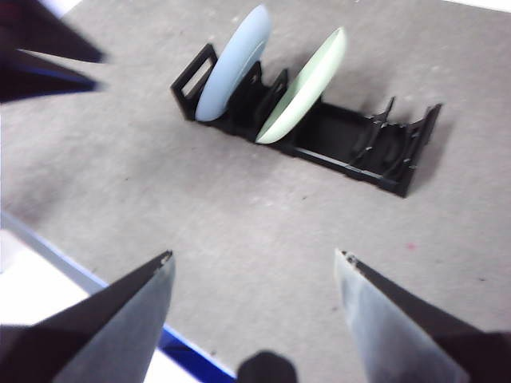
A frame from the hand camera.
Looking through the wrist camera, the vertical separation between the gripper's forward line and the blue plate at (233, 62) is 6 cm up.
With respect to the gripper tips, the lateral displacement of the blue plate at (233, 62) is 4 cm to the left.
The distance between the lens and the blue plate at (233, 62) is 48 cm.
